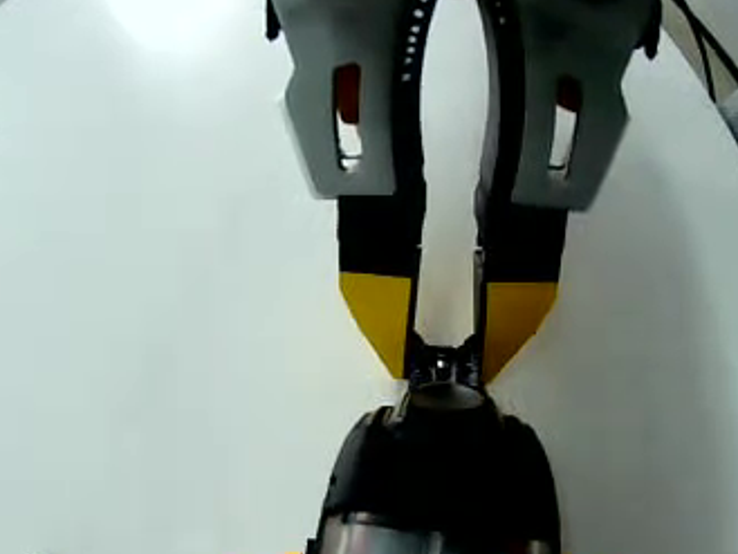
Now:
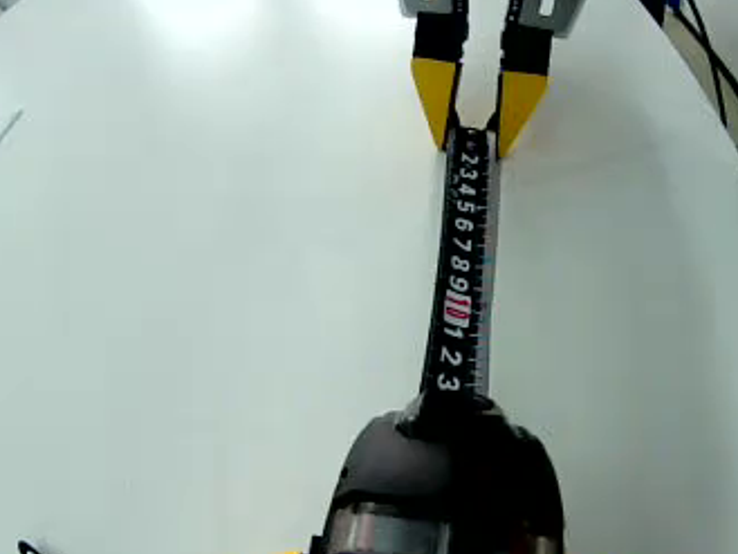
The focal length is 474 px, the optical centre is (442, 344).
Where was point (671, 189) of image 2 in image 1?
[654, 159]
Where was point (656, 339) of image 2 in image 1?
[644, 315]
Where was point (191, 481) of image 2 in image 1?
[188, 490]
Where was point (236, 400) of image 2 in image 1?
[225, 407]
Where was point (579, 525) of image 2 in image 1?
[575, 510]
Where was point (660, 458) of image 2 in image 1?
[654, 437]
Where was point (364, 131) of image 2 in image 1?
hidden
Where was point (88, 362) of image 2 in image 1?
[79, 380]
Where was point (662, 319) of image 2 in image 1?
[650, 294]
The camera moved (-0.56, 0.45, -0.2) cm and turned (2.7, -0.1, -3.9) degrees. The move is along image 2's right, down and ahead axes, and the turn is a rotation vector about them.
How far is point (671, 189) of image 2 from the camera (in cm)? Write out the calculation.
Same point in image 1: (654, 159)
Lens distortion: too large to triangulate
Depth by eye ≈ 22.4 cm
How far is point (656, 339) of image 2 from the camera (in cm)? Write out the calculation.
Same point in image 1: (644, 315)
Lens distortion: too large to triangulate
Depth by eye ≈ 18.1 cm
